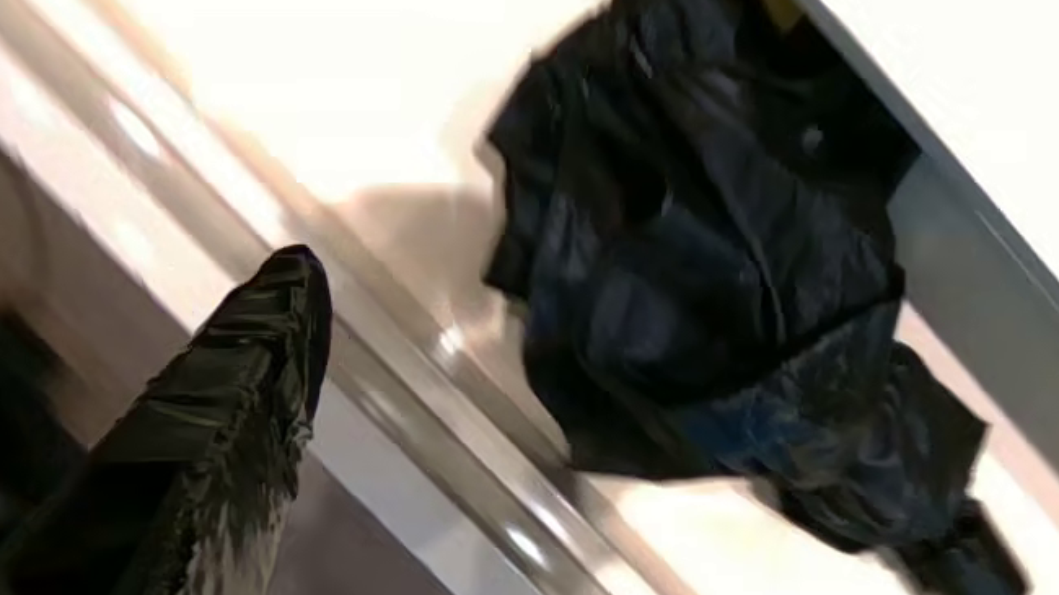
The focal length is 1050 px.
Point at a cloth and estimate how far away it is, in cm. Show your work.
Pixel: (707, 154)
Opposite edges: (525, 321), (890, 232)
Size in the image = √((890 − 525)² + (321 − 232)²) = 376 px
True size ≈ 11.3 cm
Distance from the camera = focal length × true size / size in the image = 1050 × 11.3 / 376 = 31.6 cm
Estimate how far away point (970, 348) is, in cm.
40.7
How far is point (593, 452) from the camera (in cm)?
34.9
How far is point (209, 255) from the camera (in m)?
0.270
